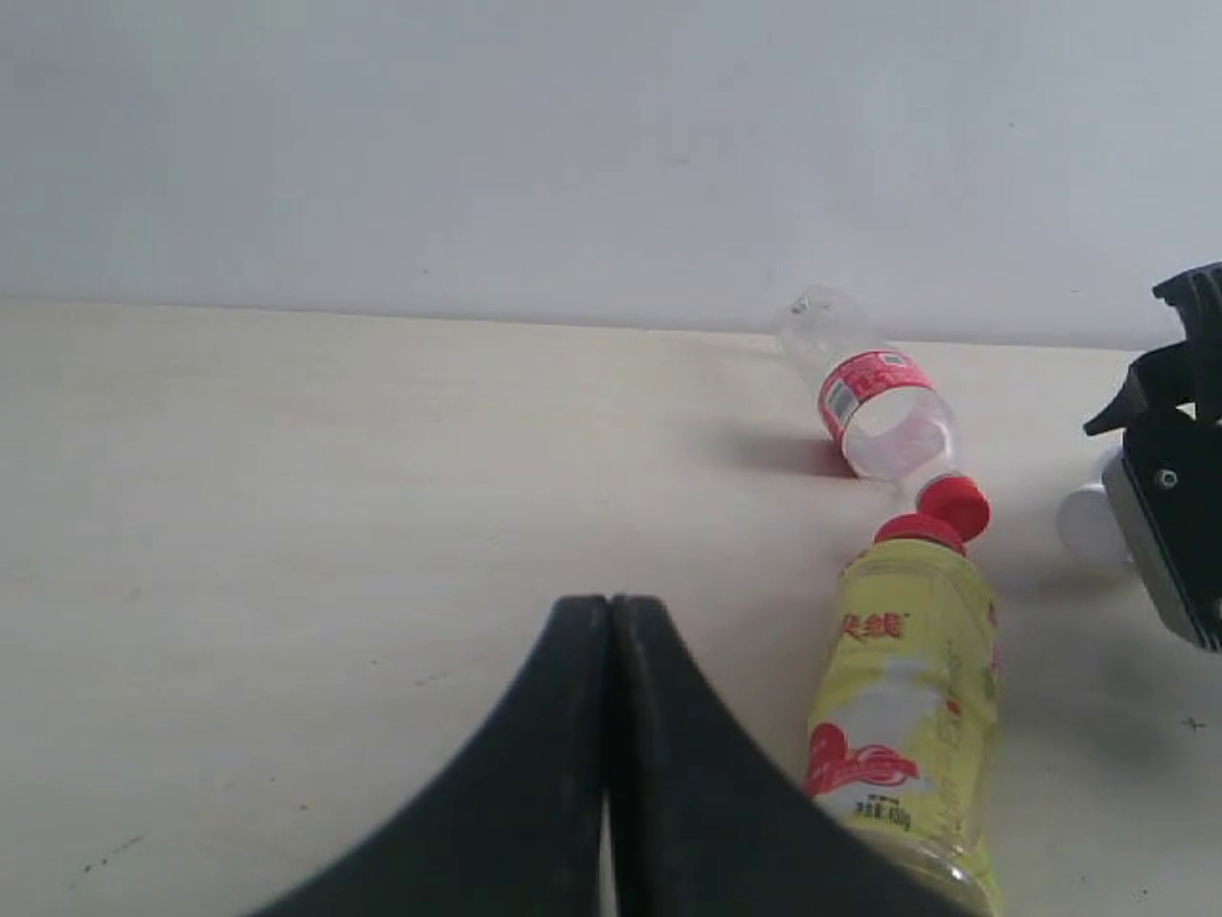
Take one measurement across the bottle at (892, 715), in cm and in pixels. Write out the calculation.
Actual size ~ 6.2 cm
Edge pixels: (809, 716), (995, 715)
Size in pixels = sqrt((995 - 809)**2 + (716 - 715)**2) = 186 px
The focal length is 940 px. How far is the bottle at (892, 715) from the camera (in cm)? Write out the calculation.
Distance from the camera = focal length * actual size / size in pixels = 940 * 6.2 / 186 = 31.3 cm
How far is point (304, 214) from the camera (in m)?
0.635
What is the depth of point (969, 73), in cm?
64.1
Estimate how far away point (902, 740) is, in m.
0.297
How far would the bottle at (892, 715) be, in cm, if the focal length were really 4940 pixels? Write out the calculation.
Distance from the camera = focal length * actual size / size in pixels = 4940 * 6.2 / 186 = 164.7 cm
